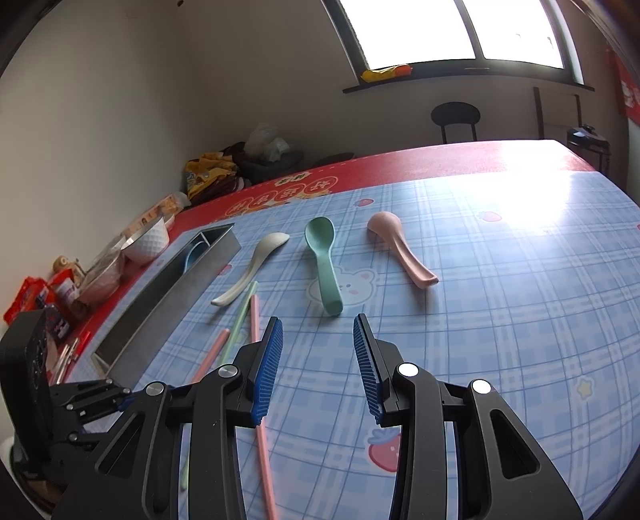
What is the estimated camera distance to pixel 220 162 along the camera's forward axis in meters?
1.025

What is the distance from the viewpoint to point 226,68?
3.323ft

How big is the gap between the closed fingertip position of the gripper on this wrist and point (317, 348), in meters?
0.058

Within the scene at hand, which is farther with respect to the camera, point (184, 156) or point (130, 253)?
point (184, 156)

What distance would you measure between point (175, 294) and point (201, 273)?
49 millimetres

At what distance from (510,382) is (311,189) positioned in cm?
45.7

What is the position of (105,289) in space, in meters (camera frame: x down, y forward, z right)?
(0.059, 0.444, -0.520)

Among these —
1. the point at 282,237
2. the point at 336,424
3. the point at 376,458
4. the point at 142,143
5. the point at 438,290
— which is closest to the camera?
the point at 376,458

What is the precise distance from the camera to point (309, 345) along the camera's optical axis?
187 mm

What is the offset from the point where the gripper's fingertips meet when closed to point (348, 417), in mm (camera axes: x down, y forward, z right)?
(56, 1, 19)

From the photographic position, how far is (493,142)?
397 mm

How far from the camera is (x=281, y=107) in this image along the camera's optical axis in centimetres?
112.4

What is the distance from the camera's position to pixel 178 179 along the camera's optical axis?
3.329ft

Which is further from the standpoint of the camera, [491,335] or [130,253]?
[130,253]

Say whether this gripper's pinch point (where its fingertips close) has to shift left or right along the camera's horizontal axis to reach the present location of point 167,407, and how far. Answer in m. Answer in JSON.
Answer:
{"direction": "left", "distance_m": 0.049}

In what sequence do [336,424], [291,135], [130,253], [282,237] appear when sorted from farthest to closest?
[291,135]
[130,253]
[282,237]
[336,424]

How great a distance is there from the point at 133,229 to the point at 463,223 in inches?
37.03

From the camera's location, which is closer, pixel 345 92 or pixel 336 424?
pixel 336 424

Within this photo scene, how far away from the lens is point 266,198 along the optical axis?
53.9 centimetres

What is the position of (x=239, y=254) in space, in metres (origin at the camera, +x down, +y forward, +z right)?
(-0.017, 0.359, -0.113)

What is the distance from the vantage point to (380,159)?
497 millimetres

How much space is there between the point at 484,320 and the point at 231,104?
1541 mm

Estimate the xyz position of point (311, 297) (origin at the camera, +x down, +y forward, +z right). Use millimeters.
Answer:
(29, 230, -4)

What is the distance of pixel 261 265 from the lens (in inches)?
12.15

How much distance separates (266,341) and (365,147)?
1267mm

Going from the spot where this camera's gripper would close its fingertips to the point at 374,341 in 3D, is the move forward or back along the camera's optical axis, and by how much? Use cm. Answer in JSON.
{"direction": "back", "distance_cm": 3.4}

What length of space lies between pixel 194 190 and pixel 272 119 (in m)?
0.629
